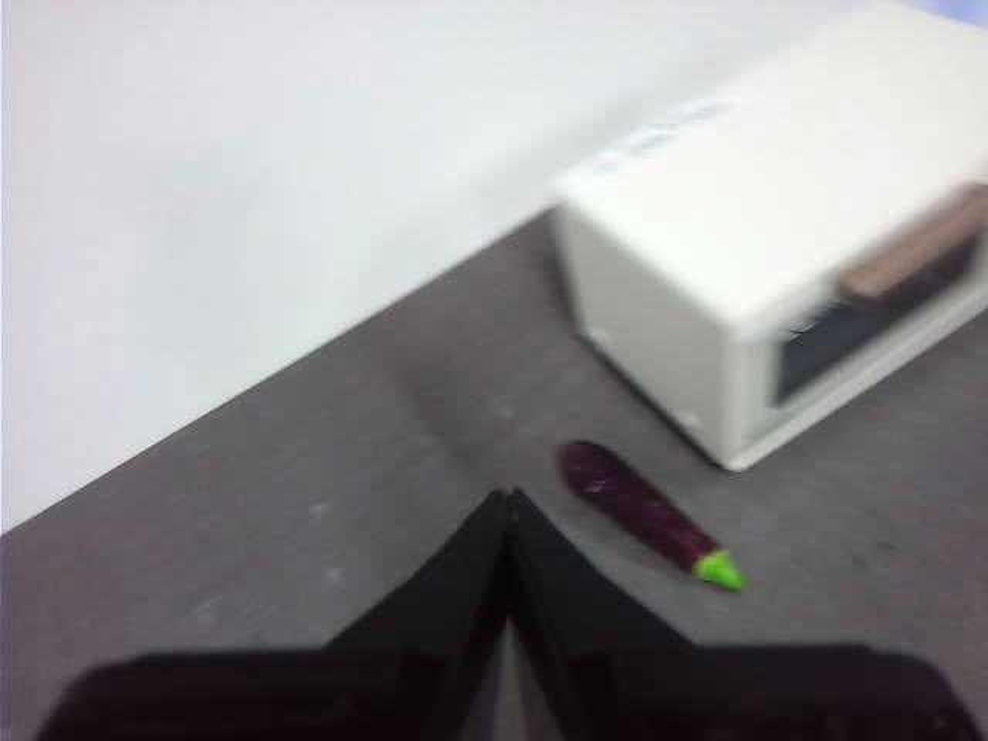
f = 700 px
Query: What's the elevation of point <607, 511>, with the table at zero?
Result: Its height is 1.8 cm.
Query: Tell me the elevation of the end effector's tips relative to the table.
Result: The tips are 41.6 cm up.
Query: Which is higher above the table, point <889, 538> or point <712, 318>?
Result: It's point <712, 318>.
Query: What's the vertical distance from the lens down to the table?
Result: It's 52.6 cm up.
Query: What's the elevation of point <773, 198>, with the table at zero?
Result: It's 20.6 cm up.
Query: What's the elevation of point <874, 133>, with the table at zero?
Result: It's 20.7 cm up.
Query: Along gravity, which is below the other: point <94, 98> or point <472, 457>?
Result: It's point <472, 457>.
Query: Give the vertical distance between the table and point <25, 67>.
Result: Its height is 36.7 cm.
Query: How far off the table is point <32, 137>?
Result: It's 32.3 cm up.
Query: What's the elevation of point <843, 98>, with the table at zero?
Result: It's 20.8 cm up.
